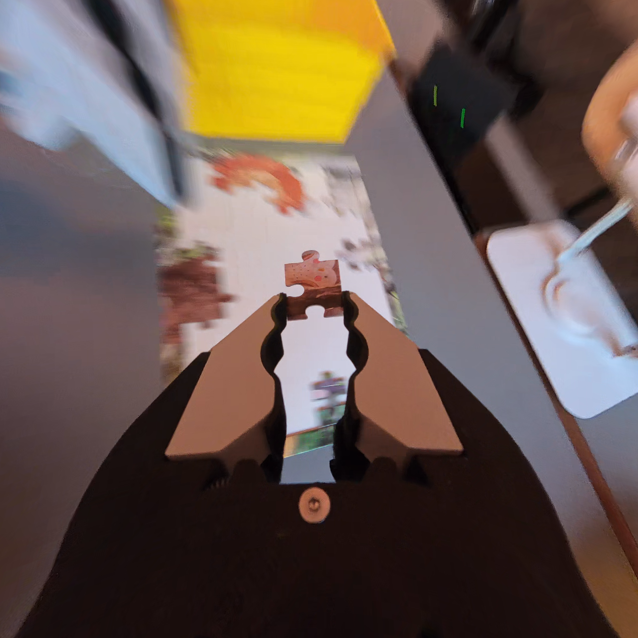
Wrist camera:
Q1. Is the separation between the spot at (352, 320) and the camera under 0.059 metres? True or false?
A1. false

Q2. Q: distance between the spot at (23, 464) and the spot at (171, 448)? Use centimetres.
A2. 19.5 centimetres

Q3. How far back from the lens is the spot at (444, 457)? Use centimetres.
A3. 6.2 centimetres

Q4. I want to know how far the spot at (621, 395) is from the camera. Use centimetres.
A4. 29.7 centimetres

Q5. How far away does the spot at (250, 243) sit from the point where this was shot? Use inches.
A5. 9.9 inches

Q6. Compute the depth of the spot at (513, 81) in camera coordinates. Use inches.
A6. 67.2 inches

